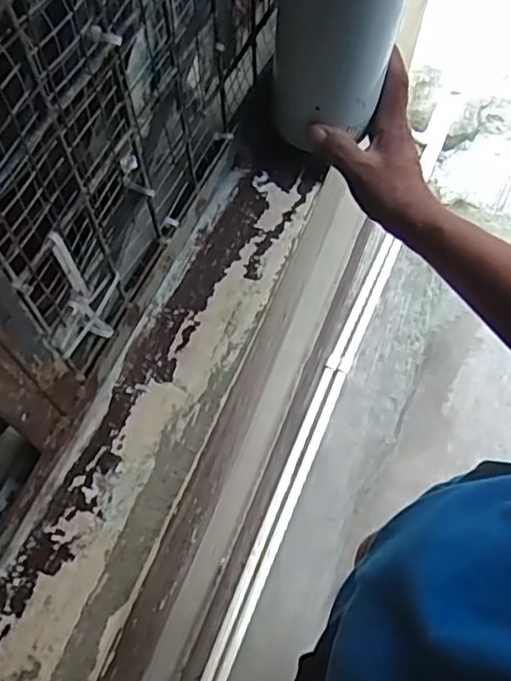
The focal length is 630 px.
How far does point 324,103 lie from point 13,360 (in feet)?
0.988

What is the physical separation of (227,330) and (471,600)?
227 millimetres

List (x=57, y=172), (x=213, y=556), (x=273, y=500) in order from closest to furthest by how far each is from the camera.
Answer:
(x=57, y=172), (x=213, y=556), (x=273, y=500)

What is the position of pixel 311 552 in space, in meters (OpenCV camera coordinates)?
(0.117, 0.436, 1.337)

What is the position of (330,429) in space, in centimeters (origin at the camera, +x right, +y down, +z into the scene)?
(16.6, 19.5, 140.6)

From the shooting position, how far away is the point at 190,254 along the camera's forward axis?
1.578ft

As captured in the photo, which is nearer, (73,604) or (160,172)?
(73,604)

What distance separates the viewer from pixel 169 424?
42.1cm

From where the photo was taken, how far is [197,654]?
1166 mm

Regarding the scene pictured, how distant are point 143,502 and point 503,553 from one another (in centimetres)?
21.9

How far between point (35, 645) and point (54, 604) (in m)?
0.022

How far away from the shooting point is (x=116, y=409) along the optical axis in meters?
0.426

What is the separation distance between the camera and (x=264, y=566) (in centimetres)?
124.6

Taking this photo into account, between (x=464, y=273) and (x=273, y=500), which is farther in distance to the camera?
(x=273, y=500)

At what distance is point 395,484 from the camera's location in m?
1.447

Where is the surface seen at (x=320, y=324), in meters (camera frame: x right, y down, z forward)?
(0.115, -0.030, 1.117)

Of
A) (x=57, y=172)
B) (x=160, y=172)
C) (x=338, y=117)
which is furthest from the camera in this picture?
(x=338, y=117)

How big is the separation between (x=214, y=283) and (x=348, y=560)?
1.043 meters

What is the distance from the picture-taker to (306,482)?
4.530ft

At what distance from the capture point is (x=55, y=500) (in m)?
0.401

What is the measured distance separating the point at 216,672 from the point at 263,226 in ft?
3.151

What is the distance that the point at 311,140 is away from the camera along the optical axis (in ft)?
1.621

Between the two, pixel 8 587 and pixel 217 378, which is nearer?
pixel 8 587
